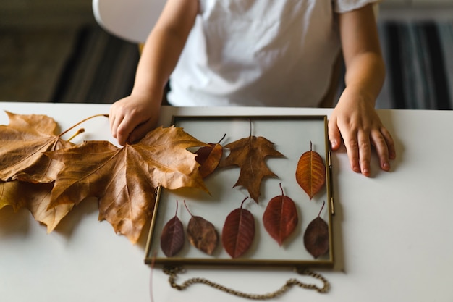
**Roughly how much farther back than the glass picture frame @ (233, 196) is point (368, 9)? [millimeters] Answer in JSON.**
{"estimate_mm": 252}

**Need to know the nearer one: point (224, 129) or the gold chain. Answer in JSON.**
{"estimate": "gold chain"}

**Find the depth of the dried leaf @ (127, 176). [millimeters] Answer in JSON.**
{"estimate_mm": 798}

